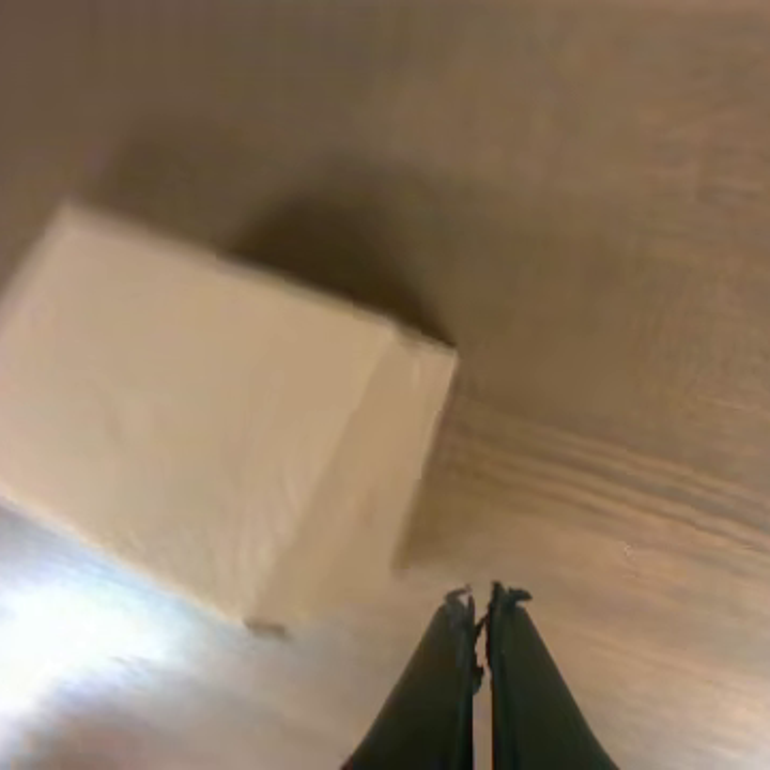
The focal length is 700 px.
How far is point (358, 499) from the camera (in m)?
0.328
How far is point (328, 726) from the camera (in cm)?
40.8
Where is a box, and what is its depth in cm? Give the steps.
Position in the image: (182, 407)
Opposite edges: (122, 560), (260, 273)
Size in the image = √((260 − 122)² + (560 − 273)²) = 318 px
Actual size ≈ 13.9 cm
Depth = focal length × actual size / size in the image = 700 × 13.9 / 318 = 30.6 cm
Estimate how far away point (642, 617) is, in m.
0.362
